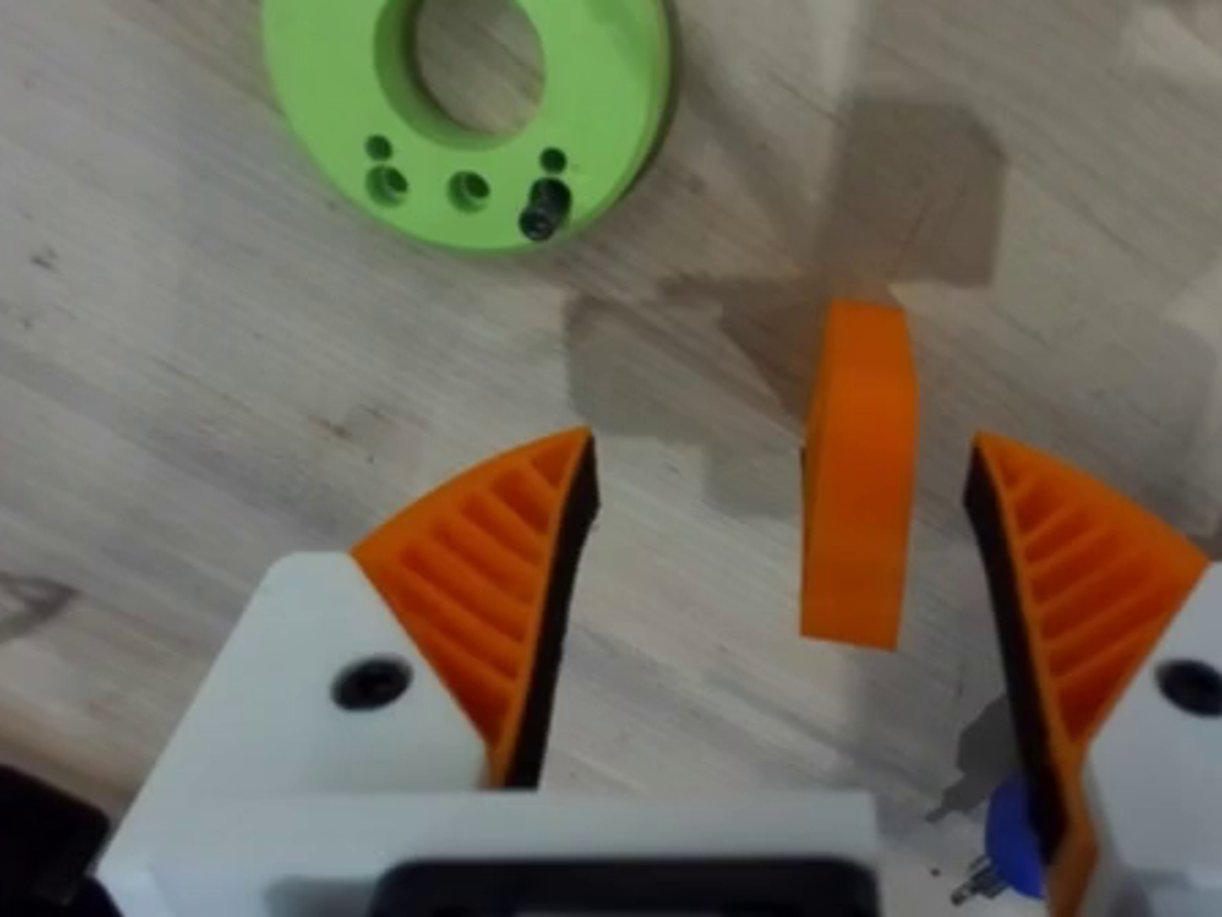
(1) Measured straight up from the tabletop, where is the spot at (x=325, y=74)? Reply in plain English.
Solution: Its height is 2.0 centimetres.
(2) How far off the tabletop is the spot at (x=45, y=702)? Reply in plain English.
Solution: It's 0.0 centimetres up.
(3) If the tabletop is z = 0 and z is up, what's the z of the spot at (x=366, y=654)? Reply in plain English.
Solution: Its height is 17.1 centimetres.
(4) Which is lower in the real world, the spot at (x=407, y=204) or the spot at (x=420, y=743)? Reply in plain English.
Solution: The spot at (x=407, y=204) is lower.
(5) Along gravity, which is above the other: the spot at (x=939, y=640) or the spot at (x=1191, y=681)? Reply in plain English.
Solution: It's the spot at (x=1191, y=681).
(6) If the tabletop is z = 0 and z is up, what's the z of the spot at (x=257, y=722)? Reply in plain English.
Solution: It's 18.1 centimetres up.
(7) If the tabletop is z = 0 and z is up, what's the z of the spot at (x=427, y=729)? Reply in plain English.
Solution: It's 18.0 centimetres up.
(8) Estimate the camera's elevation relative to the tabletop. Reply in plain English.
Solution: The camera is at 24.7 centimetres.
